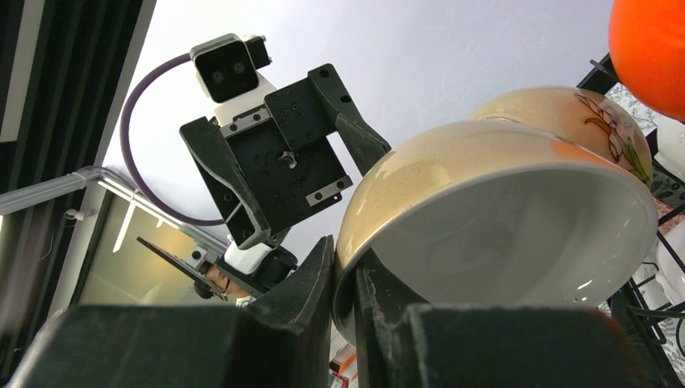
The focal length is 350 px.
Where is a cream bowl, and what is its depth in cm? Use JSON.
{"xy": [500, 217], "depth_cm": 16.4}
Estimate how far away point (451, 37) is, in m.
0.710
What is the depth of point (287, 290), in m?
0.085
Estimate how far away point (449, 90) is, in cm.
74.5
